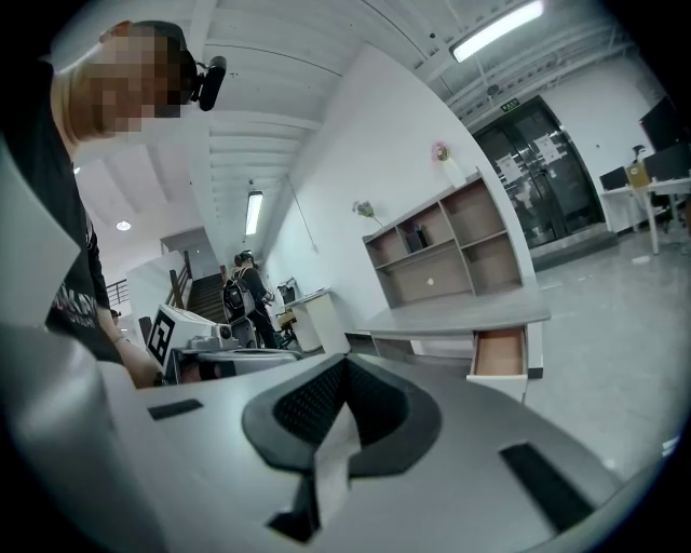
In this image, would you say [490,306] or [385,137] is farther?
[385,137]

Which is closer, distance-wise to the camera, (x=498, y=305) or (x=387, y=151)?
(x=498, y=305)

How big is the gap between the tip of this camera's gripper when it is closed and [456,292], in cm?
85.7

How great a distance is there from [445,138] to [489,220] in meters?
0.439

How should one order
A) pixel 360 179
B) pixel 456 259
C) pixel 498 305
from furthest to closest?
pixel 360 179
pixel 456 259
pixel 498 305

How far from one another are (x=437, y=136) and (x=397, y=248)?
636 mm

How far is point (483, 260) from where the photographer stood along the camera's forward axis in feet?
2.037

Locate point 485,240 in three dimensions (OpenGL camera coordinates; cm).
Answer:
(60.8, 13.8, -58.8)

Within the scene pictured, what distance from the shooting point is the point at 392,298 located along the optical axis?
101.5 centimetres

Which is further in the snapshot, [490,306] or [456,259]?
[456,259]

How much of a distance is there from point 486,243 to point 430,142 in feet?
1.838

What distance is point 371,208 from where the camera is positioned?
988 millimetres

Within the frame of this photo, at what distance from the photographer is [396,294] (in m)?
1.022

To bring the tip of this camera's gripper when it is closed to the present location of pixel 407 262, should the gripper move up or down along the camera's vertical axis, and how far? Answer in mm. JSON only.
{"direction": "up", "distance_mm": 103}

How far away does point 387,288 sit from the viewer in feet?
3.348

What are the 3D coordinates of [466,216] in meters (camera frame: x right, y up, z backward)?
(0.546, 0.252, -0.629)

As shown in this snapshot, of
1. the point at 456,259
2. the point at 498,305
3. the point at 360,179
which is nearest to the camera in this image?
the point at 498,305

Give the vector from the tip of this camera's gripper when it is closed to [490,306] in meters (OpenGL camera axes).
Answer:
(0.563, -0.082, -0.400)

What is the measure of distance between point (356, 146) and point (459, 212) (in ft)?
2.553

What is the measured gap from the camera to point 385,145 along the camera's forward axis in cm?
80.0

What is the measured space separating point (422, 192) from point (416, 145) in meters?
0.261

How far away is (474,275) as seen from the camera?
66.6cm

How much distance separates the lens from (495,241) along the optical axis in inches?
22.12

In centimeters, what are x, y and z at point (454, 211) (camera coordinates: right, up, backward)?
(50.3, 28.5, -66.6)

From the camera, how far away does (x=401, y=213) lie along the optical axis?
34.12 inches

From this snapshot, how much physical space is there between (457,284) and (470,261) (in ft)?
0.438
